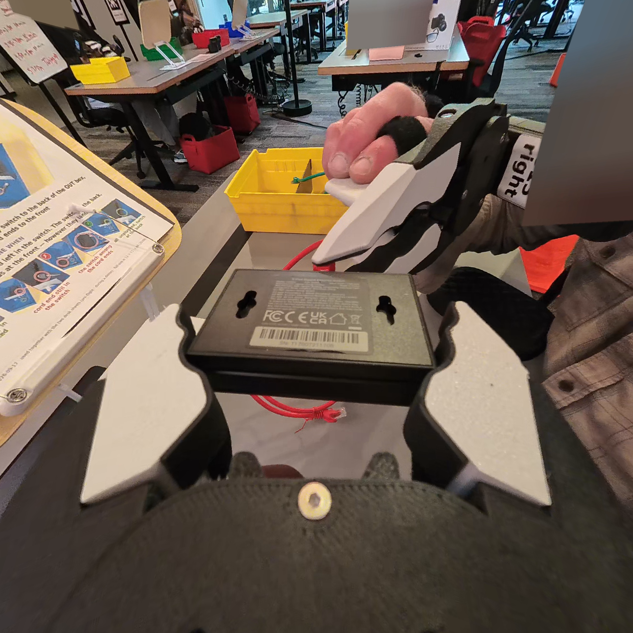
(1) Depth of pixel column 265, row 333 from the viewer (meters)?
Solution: approximately 0.092 meters
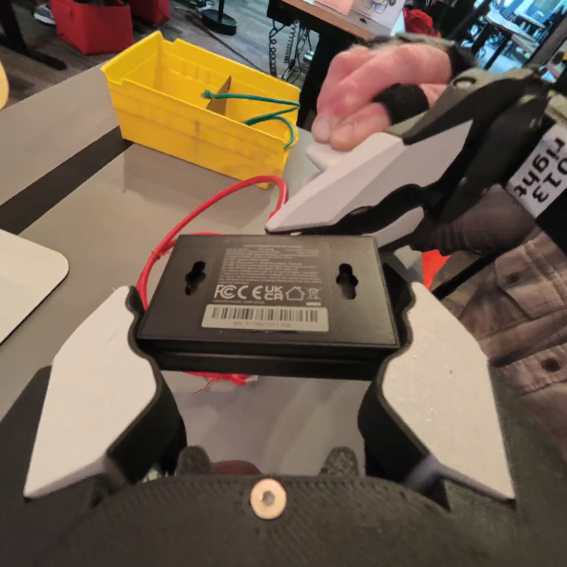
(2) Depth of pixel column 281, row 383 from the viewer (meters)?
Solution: approximately 0.330 meters
